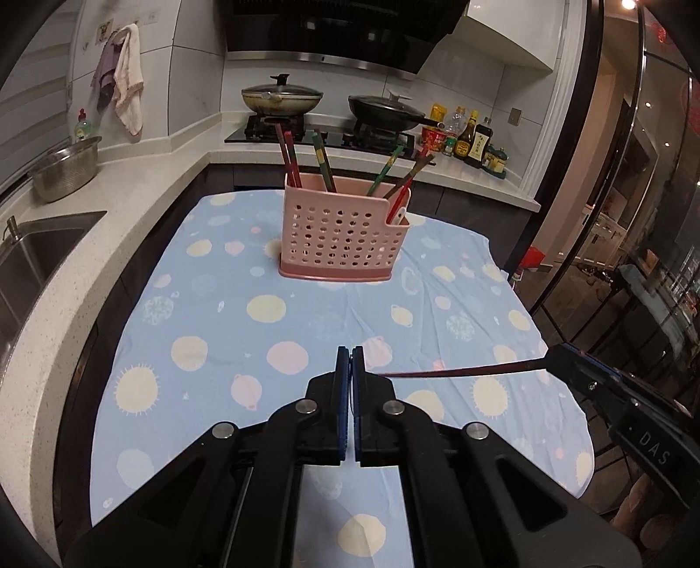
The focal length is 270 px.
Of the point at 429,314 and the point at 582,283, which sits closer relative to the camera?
the point at 429,314

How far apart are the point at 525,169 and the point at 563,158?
0.215 metres

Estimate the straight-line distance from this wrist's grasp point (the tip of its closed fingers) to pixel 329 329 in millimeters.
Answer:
220

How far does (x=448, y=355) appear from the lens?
35.0 centimetres

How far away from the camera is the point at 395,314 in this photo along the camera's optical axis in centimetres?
39.0

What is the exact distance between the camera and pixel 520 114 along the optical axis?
3.179ft

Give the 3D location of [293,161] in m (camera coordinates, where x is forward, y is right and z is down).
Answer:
(0.281, -0.066, -0.139)

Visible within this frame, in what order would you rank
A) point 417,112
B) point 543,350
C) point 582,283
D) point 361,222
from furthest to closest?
point 582,283 > point 417,112 > point 543,350 > point 361,222

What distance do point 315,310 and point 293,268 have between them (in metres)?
0.079

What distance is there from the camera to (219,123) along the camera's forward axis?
3.230 ft

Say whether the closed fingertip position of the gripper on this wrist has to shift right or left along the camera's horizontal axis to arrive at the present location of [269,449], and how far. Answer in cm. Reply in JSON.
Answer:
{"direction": "left", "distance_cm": 2.2}

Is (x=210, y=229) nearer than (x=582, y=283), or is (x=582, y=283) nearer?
(x=210, y=229)

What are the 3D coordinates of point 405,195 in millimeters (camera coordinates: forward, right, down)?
(398, 86, -138)

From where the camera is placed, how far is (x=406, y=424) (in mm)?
70

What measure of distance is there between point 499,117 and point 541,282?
64.26 inches

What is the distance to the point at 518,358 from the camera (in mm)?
366

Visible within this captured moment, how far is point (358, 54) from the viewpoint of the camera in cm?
87.7

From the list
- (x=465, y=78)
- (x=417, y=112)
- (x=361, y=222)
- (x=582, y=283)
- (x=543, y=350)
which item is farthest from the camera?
(x=582, y=283)

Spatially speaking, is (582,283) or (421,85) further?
(582,283)

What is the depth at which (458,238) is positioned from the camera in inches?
24.38

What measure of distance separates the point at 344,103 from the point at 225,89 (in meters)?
0.602

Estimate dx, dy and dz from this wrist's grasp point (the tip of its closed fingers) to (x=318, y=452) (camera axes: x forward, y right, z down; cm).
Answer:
(-6.5, -0.9, 1.4)

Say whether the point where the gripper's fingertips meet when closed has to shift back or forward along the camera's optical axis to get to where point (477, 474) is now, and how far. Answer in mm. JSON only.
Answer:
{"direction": "back", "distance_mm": 80}

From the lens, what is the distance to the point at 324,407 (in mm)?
84

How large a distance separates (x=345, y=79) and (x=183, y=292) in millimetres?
1230

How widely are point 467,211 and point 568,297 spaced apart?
217.5cm

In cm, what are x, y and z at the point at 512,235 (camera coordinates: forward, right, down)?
(108.5, 76.0, -22.6)
